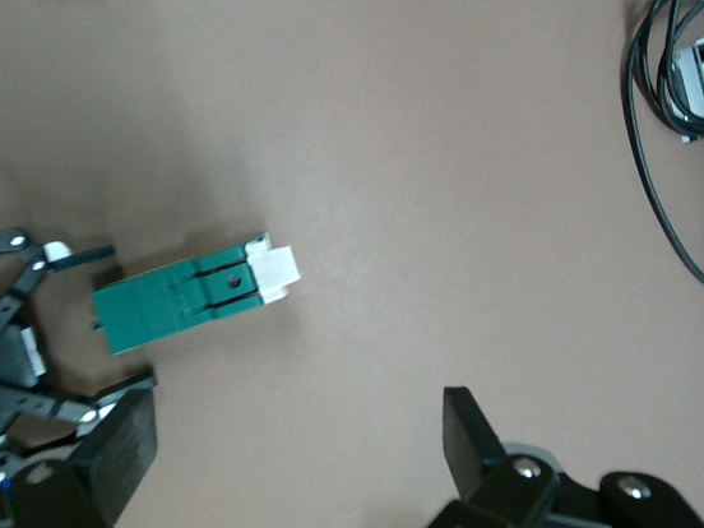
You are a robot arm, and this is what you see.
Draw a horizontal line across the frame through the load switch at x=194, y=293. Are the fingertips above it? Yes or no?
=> No.
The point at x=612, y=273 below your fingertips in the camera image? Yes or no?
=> No.
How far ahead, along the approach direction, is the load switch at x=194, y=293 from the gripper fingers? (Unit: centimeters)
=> About 16.0 cm along the axis.
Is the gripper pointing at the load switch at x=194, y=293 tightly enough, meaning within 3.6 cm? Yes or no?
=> No.
